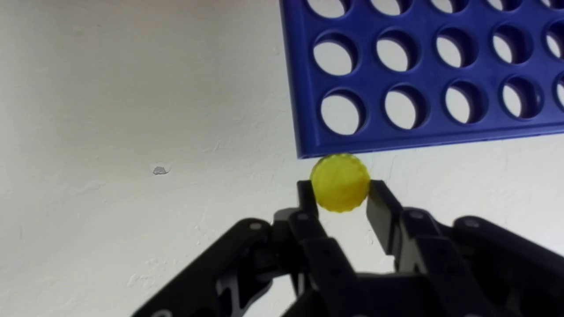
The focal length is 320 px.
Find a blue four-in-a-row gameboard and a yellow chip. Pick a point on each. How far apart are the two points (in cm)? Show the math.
Blue four-in-a-row gameboard: pixel (529, 20), depth ≈ 18.9 cm
Yellow chip: pixel (339, 177), depth ≈ 16.4 cm
Difference across the image ≈ 14.7 cm
Depth difference = 18.9 - 16.4 = 2.5 cm
Total distance = sqrt(difference across the image^2 + depth difference^2) = sqrt(14.7^2 + 2.5^2) = 14.9 cm
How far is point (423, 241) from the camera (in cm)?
10.1
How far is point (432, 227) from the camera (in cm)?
11.8
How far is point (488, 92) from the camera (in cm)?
18.0
